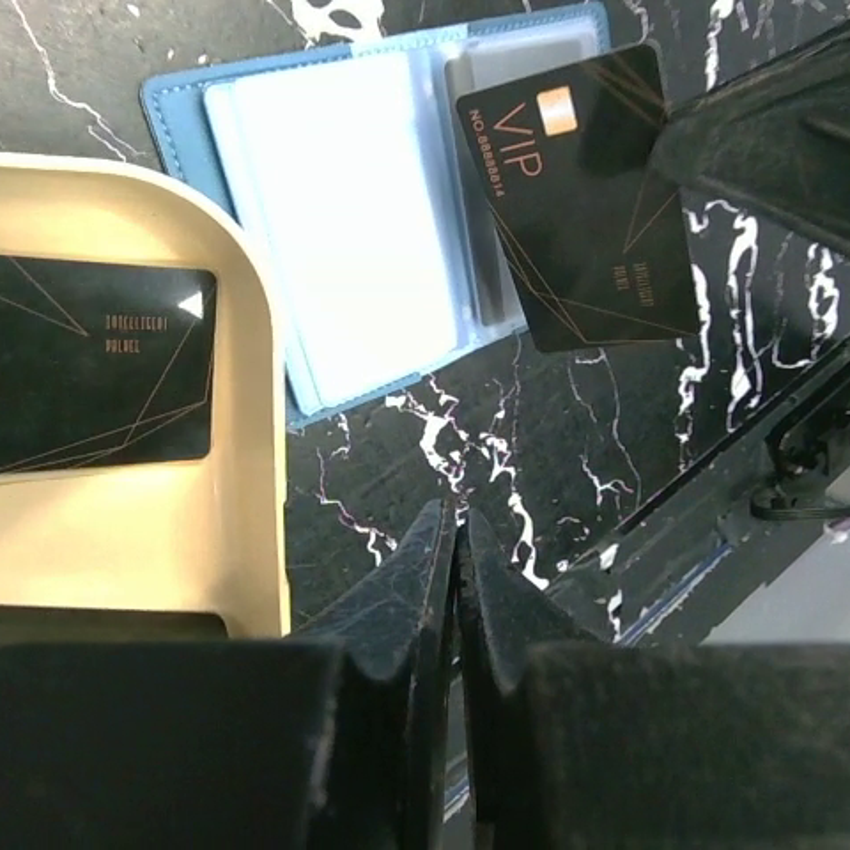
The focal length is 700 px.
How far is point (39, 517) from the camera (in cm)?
18.4
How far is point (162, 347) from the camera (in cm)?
18.2
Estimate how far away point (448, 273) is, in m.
0.23
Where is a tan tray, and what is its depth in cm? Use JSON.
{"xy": [183, 535], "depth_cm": 21.0}
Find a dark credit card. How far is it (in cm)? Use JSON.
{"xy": [560, 140], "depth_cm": 18.7}
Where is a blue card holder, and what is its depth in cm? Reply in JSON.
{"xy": [202, 142], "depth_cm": 18.1}
